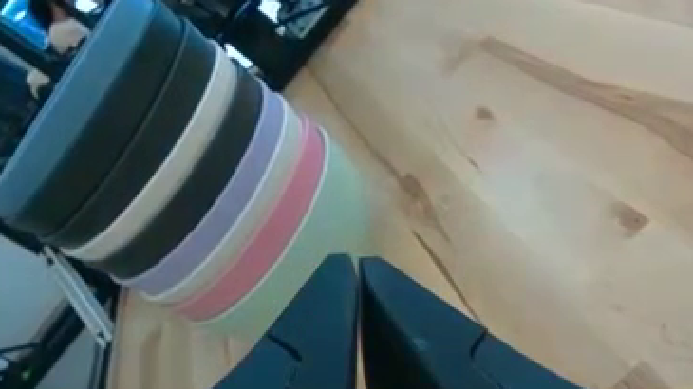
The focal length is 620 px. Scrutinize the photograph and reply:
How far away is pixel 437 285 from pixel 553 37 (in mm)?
177

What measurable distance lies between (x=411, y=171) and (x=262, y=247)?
0.569 ft

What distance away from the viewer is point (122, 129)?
0.817ft

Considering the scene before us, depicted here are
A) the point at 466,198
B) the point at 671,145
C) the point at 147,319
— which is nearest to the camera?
the point at 671,145

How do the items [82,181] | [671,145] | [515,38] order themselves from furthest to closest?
[515,38]
[671,145]
[82,181]

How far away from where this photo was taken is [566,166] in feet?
1.067

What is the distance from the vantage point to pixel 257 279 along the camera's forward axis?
0.955 ft

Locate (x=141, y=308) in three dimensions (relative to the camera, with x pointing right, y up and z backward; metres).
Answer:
(-0.232, -0.128, -0.687)

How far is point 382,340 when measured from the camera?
0.295 feet

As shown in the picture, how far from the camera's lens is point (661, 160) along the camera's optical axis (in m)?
0.284

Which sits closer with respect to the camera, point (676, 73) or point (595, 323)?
point (595, 323)

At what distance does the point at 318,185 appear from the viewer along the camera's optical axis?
0.299 m

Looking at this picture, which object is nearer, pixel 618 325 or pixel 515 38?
pixel 618 325

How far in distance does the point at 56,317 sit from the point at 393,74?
61.7 centimetres

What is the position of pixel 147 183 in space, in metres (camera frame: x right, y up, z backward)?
(-0.085, 0.005, -0.259)

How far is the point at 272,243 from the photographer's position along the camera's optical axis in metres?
0.287

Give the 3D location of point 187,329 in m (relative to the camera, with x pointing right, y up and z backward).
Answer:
(-0.146, -0.123, -0.560)

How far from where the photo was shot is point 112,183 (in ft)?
0.835

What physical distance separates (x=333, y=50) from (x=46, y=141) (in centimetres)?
47.1

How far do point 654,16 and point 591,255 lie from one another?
14.6cm

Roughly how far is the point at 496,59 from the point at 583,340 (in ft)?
0.748

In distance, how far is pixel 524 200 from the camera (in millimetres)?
335
